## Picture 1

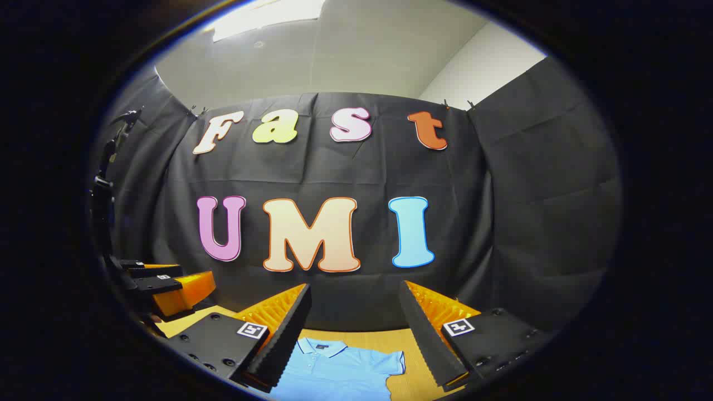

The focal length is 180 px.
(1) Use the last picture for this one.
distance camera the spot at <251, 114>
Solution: Approx. 676 mm.
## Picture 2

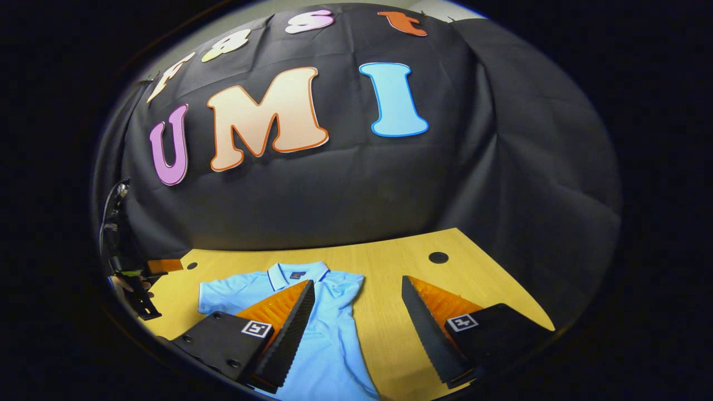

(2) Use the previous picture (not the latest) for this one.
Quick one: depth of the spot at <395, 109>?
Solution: Approx. 893 mm.
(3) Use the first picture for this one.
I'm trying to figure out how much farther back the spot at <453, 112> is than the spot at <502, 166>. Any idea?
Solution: Approx. 262 mm.
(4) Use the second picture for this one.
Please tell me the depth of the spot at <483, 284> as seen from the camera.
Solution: Approx. 288 mm.
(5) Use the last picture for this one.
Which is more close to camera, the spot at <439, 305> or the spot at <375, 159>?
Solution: The spot at <439, 305>.
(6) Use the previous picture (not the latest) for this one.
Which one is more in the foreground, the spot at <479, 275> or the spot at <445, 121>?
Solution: The spot at <479, 275>.
